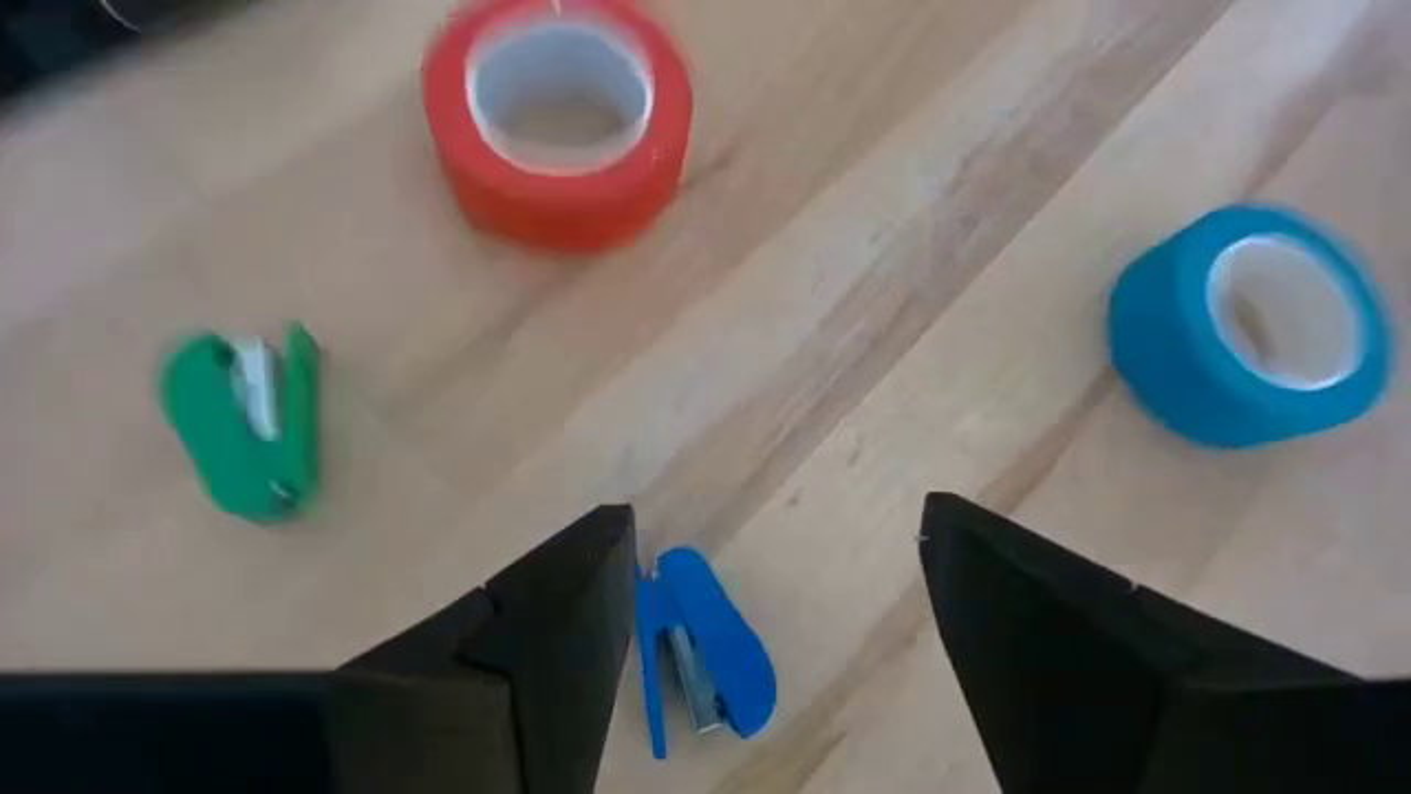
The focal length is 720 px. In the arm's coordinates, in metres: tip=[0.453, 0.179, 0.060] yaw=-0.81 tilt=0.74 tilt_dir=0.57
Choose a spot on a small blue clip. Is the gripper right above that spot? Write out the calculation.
Small blue clip: pixel (688, 609)
Spot straight below the gripper: (716, 565)
Gap right in the picture ≈ -0.006 m
Gap up in the picture ≈ -0.009 m
Picture right, in the arm's axes = (cos(yaw), sin(yaw)) = (cos(-0.81), sin(-0.81)) = (0.689, -0.724)
Picture up, in the arm's axes = (-sin(yaw), cos(yaw)) = (0.724, 0.689)
Move = gap right × picture right + gap up × picture up = -0.006 × (0.689, -0.724) + (-0.009) × (0.724, 0.689) = (-0.011, -0.002) m
Goal = tip + move = (0.453, 0.179) + (-0.011, -0.002) = (0.442, 0.177) m
Distance to move = √((-0.011)² + (-0.002)²) = 0.011 m
Lined up (within 0.02 m)? 0.011 < 0.02, so yes
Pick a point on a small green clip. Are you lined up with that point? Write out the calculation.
Small green clip: pixel (256, 462)
Spot straight below the gripper: (716, 565)
Gap right in the picture ≈ -0.094 m
Gap up in the picture ≈ 0.017 m
Picture right, in the arm's axes = (cos(yaw), sin(yaw)) = (cos(-0.81), sin(-0.81)) = (0.689, -0.724)
Picture up, in the arm's axes = (-sin(yaw), cos(yaw)) = (0.724, 0.689)
Move = gap right × picture right + gap up × picture up = -0.094 × (0.689, -0.724) + 0.017 × (0.724, 0.689) = (-0.052, 0.080) m
Goal = tip + move = (0.453, 0.179) + (-0.052, 0.080) = (0.401, 0.259) m
Distance to move = √((-0.052)² + 0.080²) = 0.095 m
Lined up (within 0.02 m)? 0.095 ≥ 0.02, so no
